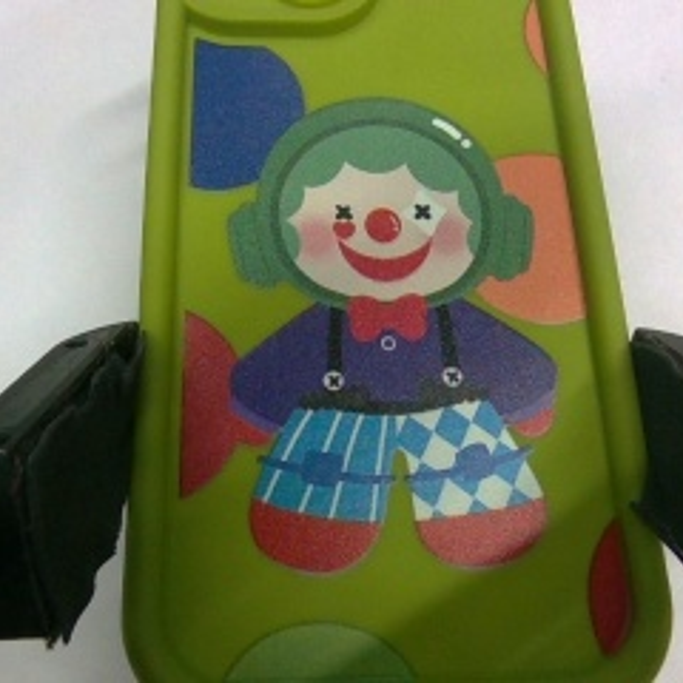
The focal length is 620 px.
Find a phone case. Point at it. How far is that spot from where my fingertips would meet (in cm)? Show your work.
Where the fingertips would meet: at (377, 383), depth ≈ 11.4 cm
Phone case: at (388, 533), depth ≈ 8.1 cm
Ahead = object depth − fingertip depth = 8.1 − 11.4 = -3.3 cm
Right of the fingertips ≈ -0.1 cm
Down from the fingertips ≈ 1.8 cm
Straight-line distance = √(ahead² + right² + down²) = √((-3.3)² + (-0.1)² + 1.8²) = 3.8 cm
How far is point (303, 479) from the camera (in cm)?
8.3
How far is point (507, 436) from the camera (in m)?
0.085
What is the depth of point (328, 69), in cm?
10.0
